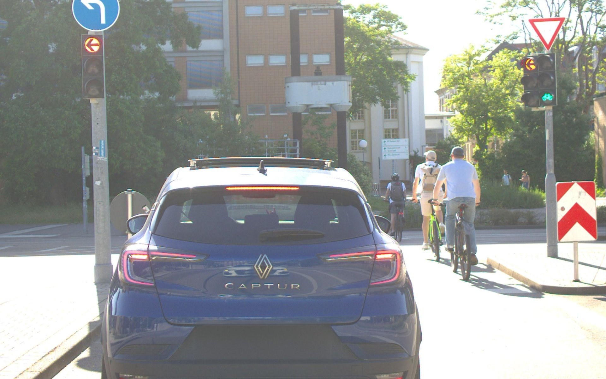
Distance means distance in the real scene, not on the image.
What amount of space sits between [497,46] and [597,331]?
60.2m

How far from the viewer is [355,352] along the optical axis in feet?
18.5

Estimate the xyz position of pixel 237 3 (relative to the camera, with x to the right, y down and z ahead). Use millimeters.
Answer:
(-4680, -13268, 79375)

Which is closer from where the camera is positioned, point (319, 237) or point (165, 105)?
point (319, 237)

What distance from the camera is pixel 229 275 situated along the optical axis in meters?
5.63

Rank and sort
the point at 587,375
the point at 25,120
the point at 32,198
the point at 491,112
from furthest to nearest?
the point at 491,112 → the point at 32,198 → the point at 25,120 → the point at 587,375

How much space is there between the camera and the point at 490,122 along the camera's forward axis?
251 feet

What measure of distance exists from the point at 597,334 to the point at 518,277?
17.1 ft

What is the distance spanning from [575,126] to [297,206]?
113ft

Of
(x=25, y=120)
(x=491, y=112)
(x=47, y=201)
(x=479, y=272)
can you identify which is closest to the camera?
(x=479, y=272)

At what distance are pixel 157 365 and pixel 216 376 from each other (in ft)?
1.04

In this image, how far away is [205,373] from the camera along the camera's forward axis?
561 centimetres

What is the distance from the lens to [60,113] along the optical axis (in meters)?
51.3

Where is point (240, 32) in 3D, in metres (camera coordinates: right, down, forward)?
(-4.48, -11.17, 79.36)

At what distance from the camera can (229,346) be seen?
5584mm

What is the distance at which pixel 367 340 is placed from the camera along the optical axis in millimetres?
5638

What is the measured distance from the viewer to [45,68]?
50.8m

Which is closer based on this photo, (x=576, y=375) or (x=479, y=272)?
(x=576, y=375)

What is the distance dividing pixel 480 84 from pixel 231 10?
1895 cm

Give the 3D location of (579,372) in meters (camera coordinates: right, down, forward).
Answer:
(2.14, 1.43, 8.34)

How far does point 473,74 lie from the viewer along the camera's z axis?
7853 centimetres

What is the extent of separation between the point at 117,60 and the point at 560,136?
81.0 ft

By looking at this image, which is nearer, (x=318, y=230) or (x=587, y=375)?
(x=318, y=230)
